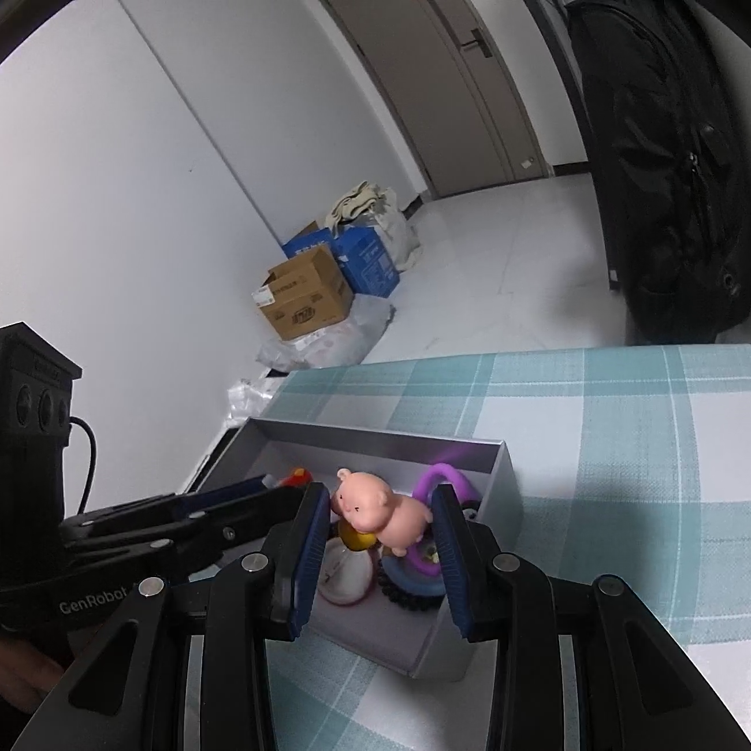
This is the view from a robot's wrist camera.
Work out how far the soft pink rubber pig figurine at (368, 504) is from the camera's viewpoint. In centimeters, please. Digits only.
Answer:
11.0
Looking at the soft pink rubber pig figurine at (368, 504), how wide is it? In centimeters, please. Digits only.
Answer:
1.7
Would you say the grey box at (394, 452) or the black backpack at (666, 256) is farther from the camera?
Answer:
black backpack
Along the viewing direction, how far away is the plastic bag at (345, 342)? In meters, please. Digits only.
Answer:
1.085
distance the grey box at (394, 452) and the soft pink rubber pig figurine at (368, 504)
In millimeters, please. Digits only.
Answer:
75
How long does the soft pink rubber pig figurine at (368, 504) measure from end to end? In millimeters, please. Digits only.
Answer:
33
